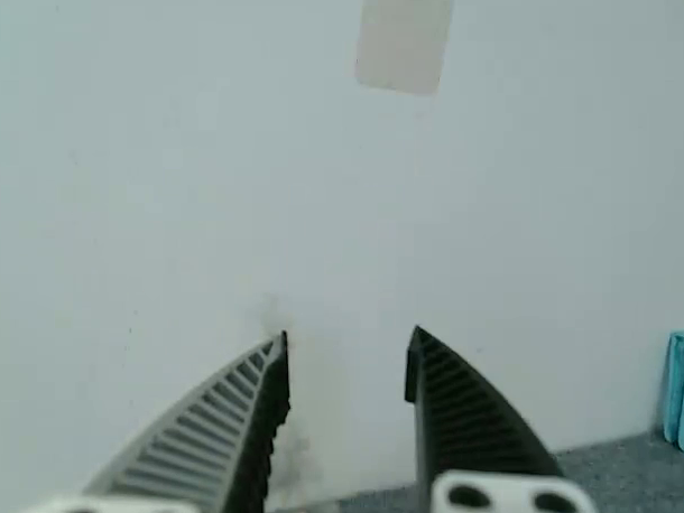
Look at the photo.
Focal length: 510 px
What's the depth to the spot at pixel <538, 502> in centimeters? 6.9cm
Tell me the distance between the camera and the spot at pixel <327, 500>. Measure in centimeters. 36.4cm
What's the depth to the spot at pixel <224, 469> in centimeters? 8.0cm
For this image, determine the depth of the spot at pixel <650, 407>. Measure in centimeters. 48.1cm
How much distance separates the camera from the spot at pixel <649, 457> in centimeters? 43.3cm
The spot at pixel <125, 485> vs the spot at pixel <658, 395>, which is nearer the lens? the spot at pixel <125, 485>
